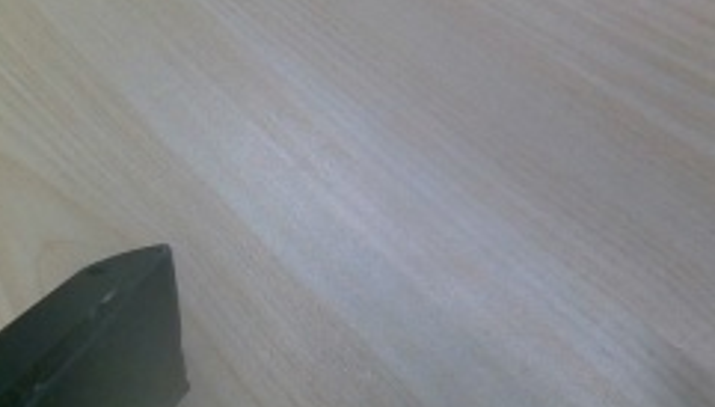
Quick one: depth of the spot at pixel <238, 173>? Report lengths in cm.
15.8

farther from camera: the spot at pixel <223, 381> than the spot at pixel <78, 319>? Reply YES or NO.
YES

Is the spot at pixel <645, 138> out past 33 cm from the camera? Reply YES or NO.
NO

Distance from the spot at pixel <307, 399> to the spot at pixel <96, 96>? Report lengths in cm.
10.3

